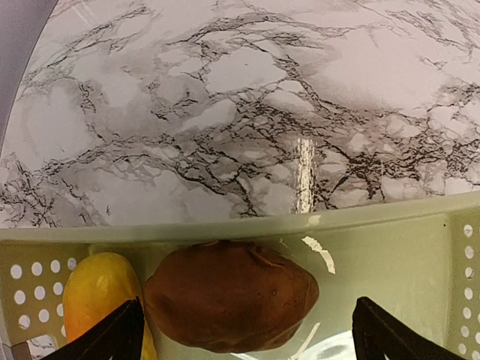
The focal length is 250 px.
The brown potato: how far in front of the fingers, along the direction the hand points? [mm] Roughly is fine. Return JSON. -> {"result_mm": 7}
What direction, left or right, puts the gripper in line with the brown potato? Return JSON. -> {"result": "left"}
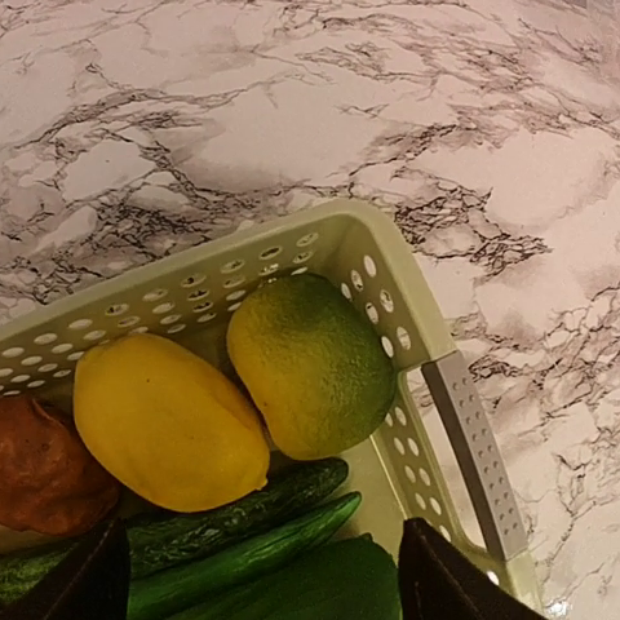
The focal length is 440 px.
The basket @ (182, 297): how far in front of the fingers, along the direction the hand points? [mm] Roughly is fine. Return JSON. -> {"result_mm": 90}
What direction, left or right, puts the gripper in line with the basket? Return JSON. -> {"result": "left"}
